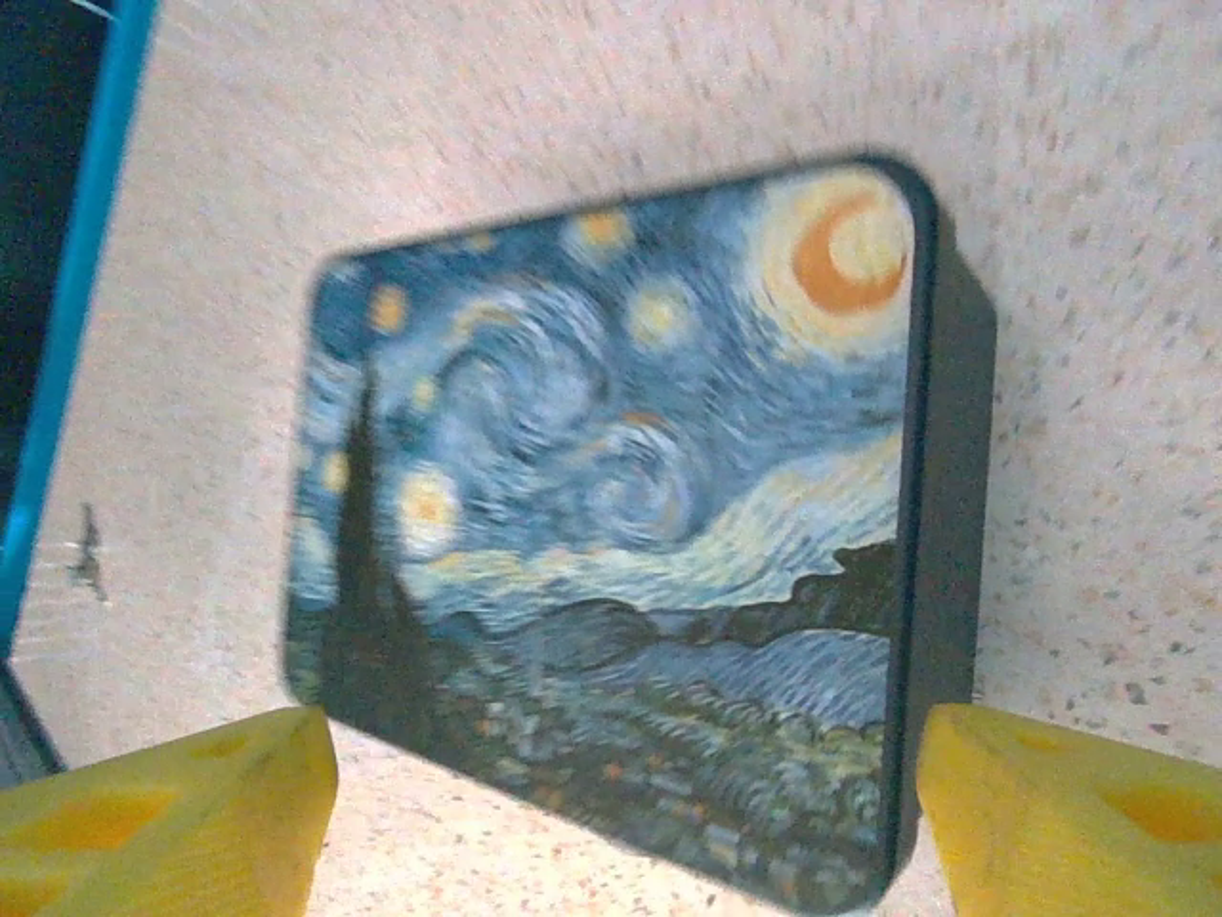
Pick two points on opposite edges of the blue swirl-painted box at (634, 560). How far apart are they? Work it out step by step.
Actual size ≈ 12.6 cm
Edge pixels: (617, 839), (658, 196)
Size in pixels = √((658 - 617)² + (839 - 196)²) = 644 px
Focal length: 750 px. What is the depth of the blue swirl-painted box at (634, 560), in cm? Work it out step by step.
Distance from the camera = focal length · actual size / size in pixels = 750 · 12.6 / 644 = 14.7 cm
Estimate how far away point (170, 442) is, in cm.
42.9
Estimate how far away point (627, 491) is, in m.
0.147
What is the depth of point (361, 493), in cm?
19.7
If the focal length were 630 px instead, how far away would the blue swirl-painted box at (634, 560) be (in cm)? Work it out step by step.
Distance from the camera = focal length · actual size / size in pixels = 630 · 12.6 / 644 = 12.3 cm
